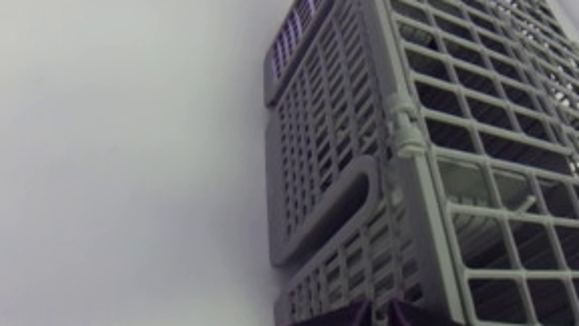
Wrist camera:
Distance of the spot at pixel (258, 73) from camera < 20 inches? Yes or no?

Yes.

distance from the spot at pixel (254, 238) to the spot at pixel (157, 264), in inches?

Around 1.9 inches, point to point.

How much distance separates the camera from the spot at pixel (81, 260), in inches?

The depth is 7.1 inches.

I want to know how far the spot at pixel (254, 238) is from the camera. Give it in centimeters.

21.9 centimeters, roughly.

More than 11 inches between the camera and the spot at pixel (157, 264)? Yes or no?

No.

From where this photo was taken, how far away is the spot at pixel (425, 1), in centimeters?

Depth: 16.3 centimeters.

